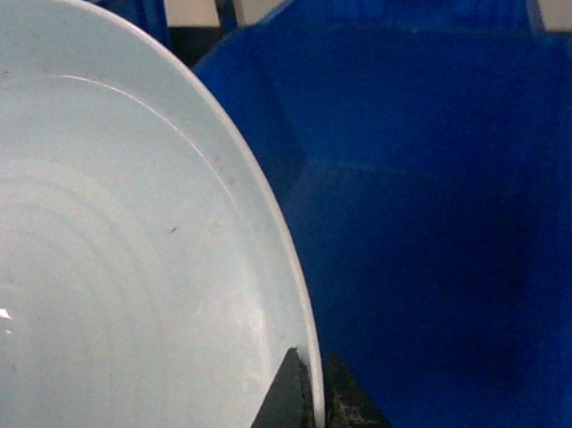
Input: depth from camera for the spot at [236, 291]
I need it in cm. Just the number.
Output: 10.7
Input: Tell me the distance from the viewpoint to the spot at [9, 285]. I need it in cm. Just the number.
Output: 13.3
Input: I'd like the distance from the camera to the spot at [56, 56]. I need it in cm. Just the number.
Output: 12.4
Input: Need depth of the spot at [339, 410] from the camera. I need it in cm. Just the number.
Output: 7.8
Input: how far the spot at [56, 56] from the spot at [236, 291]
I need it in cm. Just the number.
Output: 7.0
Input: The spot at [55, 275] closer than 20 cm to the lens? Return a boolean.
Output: true
